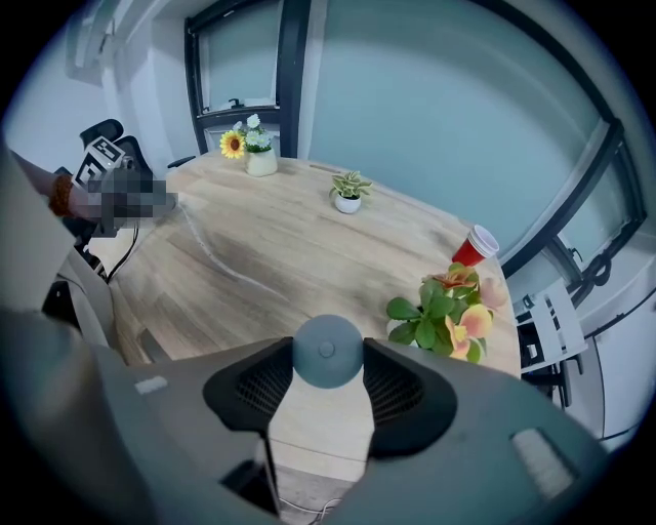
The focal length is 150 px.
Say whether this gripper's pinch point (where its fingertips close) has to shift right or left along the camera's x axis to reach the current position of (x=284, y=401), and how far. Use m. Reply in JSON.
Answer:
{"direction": "left", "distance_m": 0.046}

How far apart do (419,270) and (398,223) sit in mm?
145

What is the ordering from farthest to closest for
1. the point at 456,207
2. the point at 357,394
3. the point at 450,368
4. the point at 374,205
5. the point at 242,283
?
1. the point at 456,207
2. the point at 374,205
3. the point at 242,283
4. the point at 357,394
5. the point at 450,368

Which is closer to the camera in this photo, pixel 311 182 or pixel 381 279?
pixel 381 279

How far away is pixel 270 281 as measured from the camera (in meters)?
0.237

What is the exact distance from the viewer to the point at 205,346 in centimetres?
16.4

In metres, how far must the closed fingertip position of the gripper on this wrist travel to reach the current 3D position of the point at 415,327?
0.096

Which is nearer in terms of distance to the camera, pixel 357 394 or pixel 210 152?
pixel 357 394

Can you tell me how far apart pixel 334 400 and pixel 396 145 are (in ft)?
3.150

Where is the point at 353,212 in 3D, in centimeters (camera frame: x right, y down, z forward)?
(6.0, -12.6, 37.0)

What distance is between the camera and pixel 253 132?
29.8cm

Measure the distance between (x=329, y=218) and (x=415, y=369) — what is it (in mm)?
330

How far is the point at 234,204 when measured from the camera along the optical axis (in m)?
0.341

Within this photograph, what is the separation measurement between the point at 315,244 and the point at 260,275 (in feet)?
0.375

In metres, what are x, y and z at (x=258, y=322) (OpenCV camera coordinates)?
(-0.097, 0.082, 0.197)

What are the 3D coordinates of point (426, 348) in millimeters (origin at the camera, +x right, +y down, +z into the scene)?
(82, 71, 107)

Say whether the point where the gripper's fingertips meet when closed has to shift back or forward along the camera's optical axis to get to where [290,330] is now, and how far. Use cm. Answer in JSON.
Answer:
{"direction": "forward", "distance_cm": 9.2}

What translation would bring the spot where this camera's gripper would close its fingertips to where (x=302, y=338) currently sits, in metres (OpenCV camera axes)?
(-0.010, -0.003, -0.011)

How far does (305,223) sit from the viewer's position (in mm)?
326

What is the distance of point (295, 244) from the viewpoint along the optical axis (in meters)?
0.288

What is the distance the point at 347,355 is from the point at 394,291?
0.192 metres

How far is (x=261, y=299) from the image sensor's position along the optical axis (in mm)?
217

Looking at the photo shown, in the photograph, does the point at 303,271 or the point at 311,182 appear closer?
the point at 303,271

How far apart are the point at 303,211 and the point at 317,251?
125mm

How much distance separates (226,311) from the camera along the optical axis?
0.198 m

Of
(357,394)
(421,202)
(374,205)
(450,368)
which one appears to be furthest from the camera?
(421,202)

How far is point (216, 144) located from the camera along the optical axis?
0.926m
